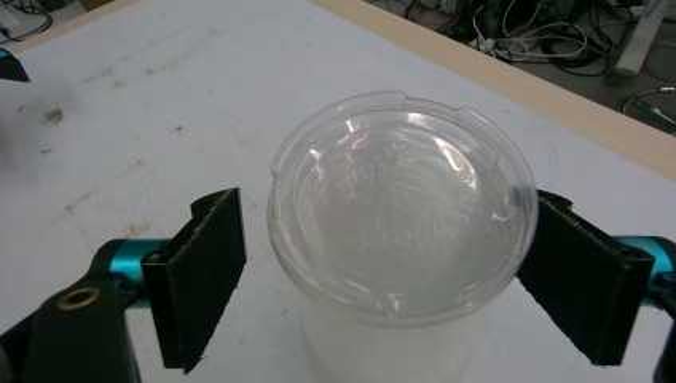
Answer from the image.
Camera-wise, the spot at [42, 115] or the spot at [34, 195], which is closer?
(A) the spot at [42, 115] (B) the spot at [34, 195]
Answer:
B
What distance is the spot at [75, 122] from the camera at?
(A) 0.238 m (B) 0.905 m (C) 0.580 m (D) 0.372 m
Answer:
D
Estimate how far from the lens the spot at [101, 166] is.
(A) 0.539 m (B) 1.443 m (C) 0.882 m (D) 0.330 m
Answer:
D
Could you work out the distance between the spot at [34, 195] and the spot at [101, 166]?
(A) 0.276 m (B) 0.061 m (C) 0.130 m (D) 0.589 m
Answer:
B
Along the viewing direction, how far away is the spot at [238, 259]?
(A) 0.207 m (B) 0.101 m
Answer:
B
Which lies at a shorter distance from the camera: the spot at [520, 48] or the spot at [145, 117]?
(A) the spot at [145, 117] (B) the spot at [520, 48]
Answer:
A
